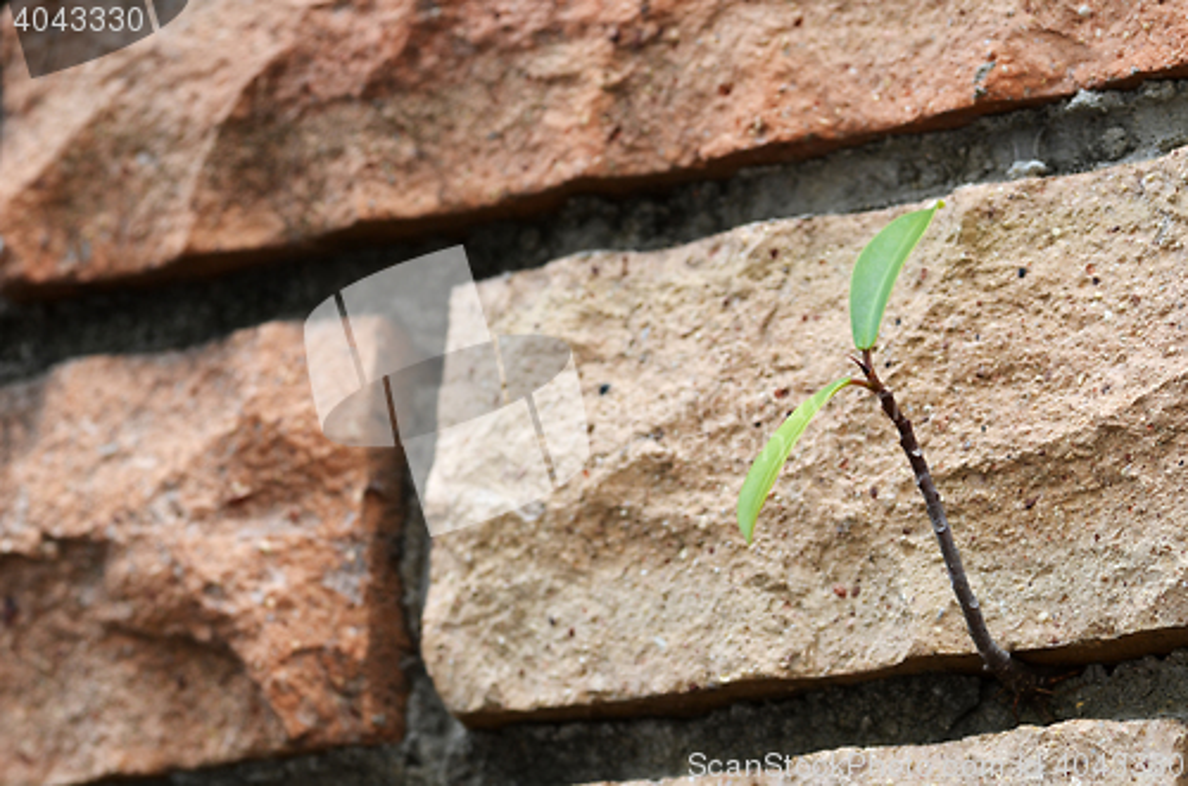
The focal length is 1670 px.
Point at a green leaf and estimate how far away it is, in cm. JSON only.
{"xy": [778, 457], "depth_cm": 21.7}
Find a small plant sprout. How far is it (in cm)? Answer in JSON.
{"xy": [792, 430], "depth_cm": 21.7}
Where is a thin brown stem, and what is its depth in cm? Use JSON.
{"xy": [949, 547], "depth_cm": 22.2}
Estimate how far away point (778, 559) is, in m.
0.257
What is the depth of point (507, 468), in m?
0.279
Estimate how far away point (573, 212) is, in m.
0.291
